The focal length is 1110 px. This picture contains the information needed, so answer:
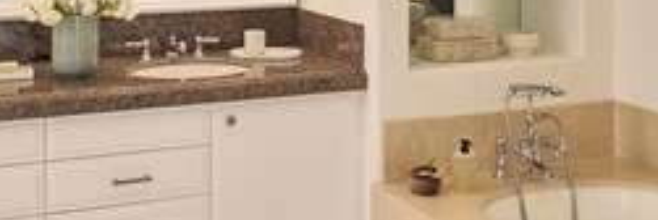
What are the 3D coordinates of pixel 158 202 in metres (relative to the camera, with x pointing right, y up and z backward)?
(-0.46, -0.25, -2.99)

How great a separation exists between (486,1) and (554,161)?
2.03ft

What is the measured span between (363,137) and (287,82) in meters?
0.31

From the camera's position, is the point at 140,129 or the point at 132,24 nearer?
the point at 140,129

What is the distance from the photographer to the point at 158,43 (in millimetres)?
3528

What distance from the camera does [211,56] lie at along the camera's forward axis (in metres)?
3.54

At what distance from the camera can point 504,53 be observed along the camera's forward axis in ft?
11.4

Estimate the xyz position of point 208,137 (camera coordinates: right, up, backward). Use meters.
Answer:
(-0.33, -0.08, -3.03)

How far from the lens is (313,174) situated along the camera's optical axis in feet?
10.5

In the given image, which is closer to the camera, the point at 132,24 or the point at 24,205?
the point at 24,205

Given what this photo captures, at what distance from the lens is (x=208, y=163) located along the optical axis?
9.96 feet

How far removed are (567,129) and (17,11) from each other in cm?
170

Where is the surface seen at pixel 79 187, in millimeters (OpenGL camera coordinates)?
(-651, -202, -2878)

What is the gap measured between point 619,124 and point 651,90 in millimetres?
179

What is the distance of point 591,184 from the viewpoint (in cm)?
319

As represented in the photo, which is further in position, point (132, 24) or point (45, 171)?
point (132, 24)

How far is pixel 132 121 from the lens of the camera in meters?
2.92

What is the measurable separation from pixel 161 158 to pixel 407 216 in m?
0.68

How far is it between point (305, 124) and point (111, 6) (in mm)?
638

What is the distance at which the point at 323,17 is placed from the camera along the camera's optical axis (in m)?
3.45

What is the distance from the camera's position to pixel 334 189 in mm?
3230
